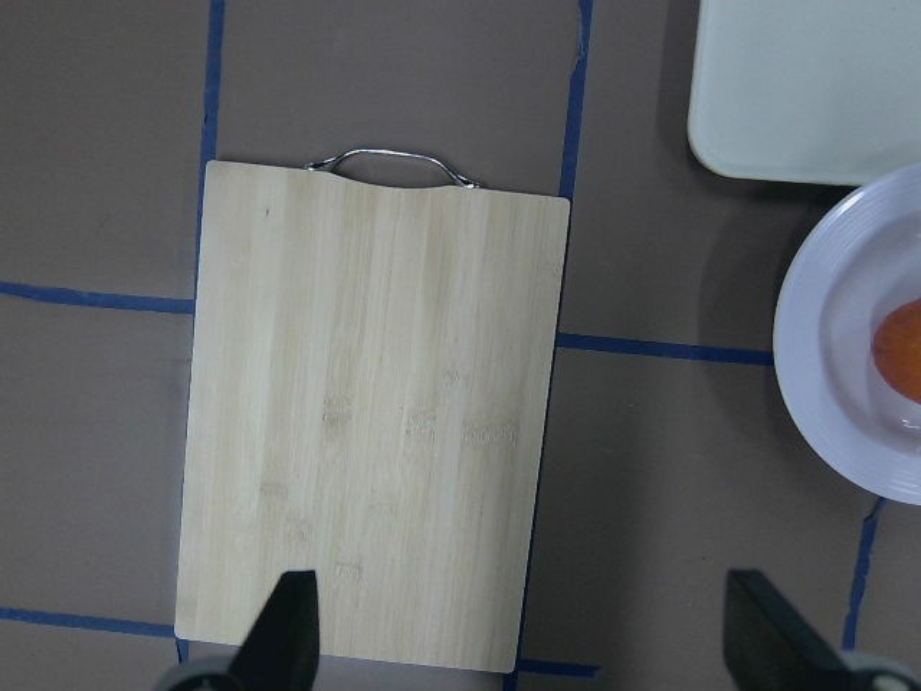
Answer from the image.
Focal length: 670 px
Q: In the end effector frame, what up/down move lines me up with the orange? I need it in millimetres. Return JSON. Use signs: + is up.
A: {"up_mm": 32}
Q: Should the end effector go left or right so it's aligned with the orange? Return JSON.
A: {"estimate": "right"}
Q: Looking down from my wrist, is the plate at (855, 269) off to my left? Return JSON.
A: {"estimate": false}
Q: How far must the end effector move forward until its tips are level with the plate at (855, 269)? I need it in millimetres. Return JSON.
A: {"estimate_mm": 277}
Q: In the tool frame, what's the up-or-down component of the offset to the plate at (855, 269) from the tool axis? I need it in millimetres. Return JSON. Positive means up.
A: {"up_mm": 77}
